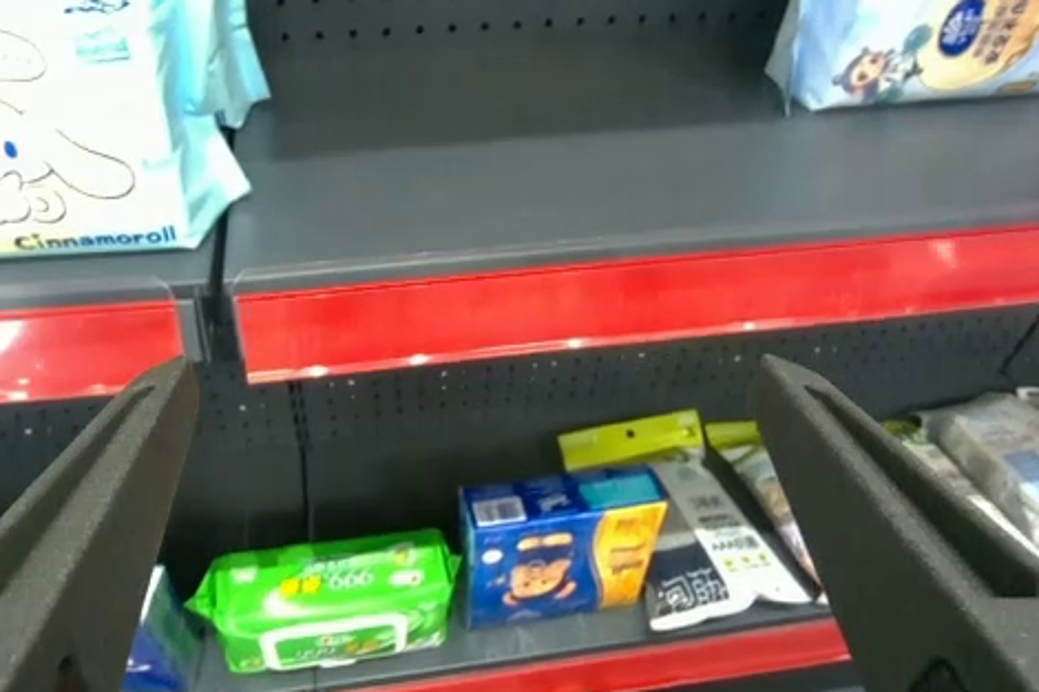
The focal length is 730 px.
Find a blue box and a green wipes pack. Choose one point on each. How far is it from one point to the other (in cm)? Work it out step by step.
Blue box: pixel (564, 529), depth ~ 57.2 cm
Green wipes pack: pixel (328, 604), depth ~ 56.6 cm
Offset across the image ~ 19.3 cm
Depth offset = 57.2 - 56.6 = 0.6 cm
Distance = sqrt(offset across the image**2 + depth offset**2) = sqrt(19.3**2 + 0.6**2) = 19.3 cm
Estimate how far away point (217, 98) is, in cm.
42.6
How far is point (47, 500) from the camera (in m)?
0.093
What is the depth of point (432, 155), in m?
0.419
